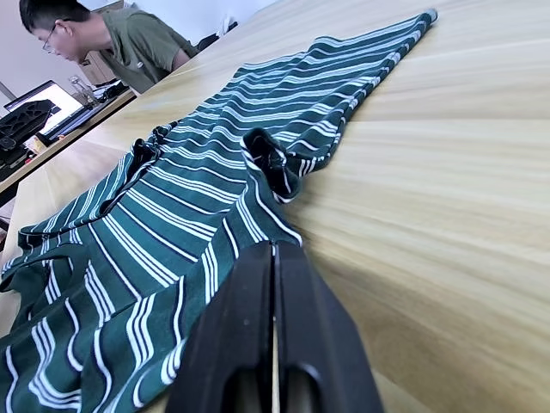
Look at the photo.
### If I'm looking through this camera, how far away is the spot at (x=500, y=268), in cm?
Around 9.2cm.

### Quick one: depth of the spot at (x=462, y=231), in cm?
Around 10.6cm.

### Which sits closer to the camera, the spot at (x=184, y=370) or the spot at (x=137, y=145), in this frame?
The spot at (x=184, y=370).

